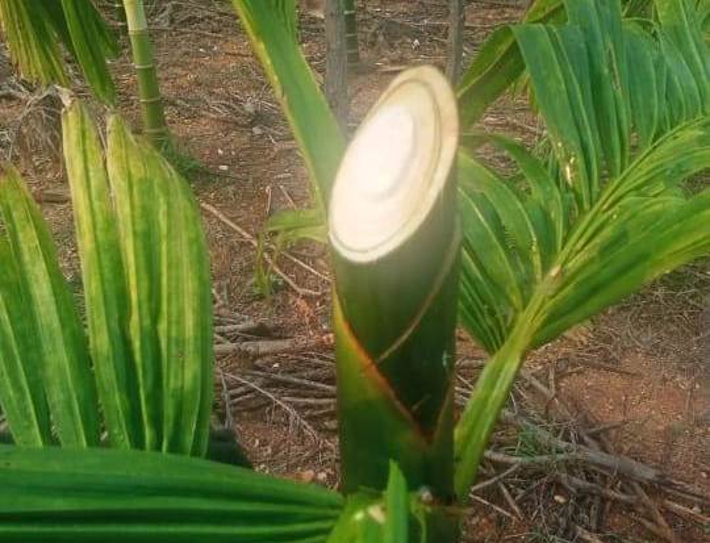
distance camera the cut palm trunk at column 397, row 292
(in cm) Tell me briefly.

Approximately 110.6cm.

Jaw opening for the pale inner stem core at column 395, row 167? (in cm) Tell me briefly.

The pale inner stem core at column 395, row 167: about 8.2cm.

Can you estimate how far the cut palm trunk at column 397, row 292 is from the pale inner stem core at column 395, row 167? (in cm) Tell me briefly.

Looks like 10.1cm.

